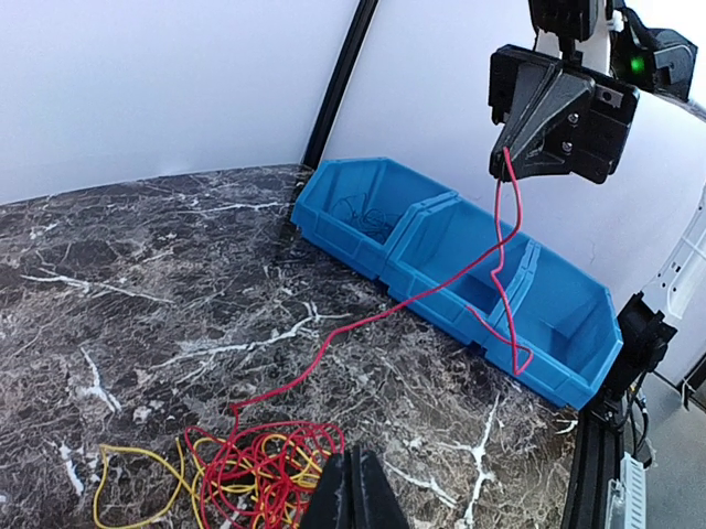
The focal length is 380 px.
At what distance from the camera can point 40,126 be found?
0.37 metres

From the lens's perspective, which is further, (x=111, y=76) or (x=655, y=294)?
(x=111, y=76)

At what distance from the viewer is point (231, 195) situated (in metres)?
0.58

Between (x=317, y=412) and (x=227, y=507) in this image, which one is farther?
(x=317, y=412)

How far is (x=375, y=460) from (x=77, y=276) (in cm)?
36.5

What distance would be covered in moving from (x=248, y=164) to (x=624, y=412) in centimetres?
82.5

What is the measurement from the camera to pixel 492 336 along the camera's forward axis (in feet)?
1.35

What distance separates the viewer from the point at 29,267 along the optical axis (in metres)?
0.30

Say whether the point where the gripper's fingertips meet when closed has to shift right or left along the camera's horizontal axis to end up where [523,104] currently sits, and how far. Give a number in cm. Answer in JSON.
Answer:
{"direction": "right", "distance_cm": 9.6}

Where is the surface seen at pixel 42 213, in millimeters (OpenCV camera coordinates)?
(-382, -67, 371)

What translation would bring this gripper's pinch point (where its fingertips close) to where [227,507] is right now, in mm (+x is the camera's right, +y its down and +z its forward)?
(-78, 103, 112)

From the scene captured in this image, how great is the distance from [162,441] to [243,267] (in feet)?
0.80

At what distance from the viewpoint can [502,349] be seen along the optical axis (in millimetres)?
409

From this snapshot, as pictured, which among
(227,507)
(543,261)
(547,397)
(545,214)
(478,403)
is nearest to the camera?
(227,507)

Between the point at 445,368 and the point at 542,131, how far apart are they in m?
0.29

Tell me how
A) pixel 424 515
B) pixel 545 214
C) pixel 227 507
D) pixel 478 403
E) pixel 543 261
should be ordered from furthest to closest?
1. pixel 545 214
2. pixel 543 261
3. pixel 478 403
4. pixel 424 515
5. pixel 227 507

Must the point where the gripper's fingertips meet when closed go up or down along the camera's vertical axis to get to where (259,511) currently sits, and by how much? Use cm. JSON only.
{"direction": "down", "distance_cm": 10.7}

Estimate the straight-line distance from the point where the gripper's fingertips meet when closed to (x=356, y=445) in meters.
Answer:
0.21

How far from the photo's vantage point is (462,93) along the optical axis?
69.0 cm

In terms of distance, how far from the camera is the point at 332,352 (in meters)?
0.37

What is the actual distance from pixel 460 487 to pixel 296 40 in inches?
30.41

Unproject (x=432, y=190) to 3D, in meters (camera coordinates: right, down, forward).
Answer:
(0.152, -0.131, 0.630)

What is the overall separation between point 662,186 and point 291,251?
0.67 meters

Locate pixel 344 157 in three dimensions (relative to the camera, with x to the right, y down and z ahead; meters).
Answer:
(0.002, -0.263, 0.887)

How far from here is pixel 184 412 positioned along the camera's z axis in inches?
9.94

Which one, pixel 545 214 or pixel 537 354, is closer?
pixel 537 354

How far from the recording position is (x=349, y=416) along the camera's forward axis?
0.31 m
